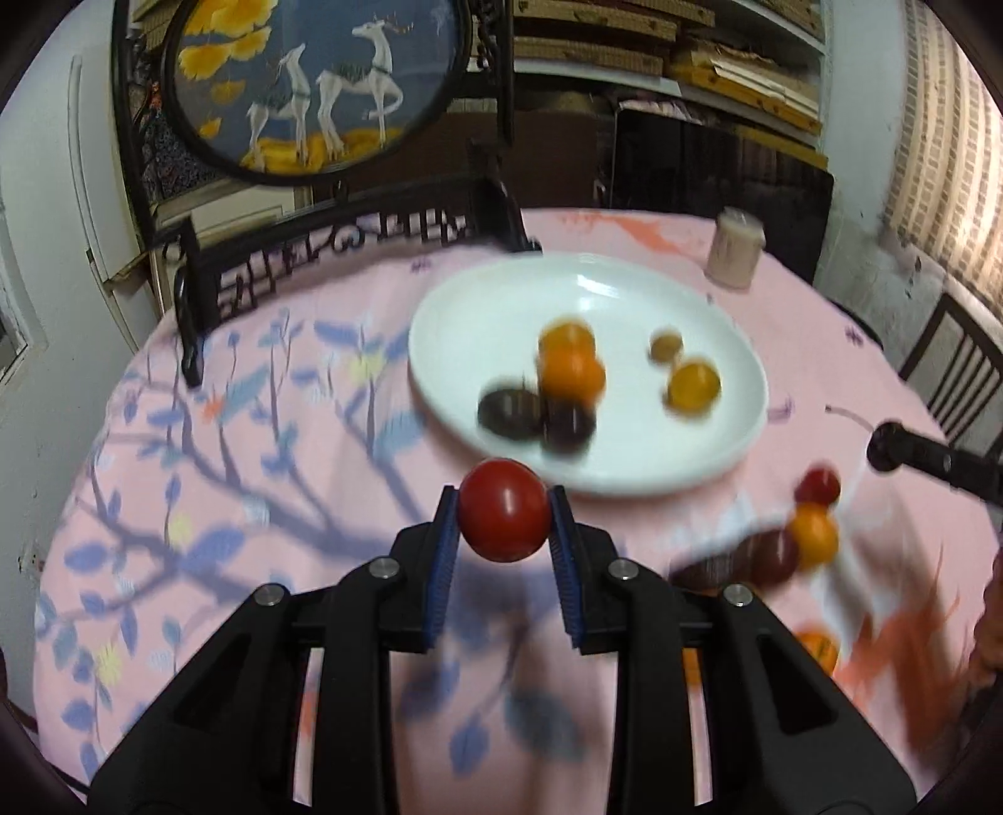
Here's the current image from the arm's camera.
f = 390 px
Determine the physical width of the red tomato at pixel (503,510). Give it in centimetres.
About 2.8 centimetres.
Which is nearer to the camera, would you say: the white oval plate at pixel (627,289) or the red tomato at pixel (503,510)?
The red tomato.
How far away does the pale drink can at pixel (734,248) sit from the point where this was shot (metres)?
About 0.365 metres.
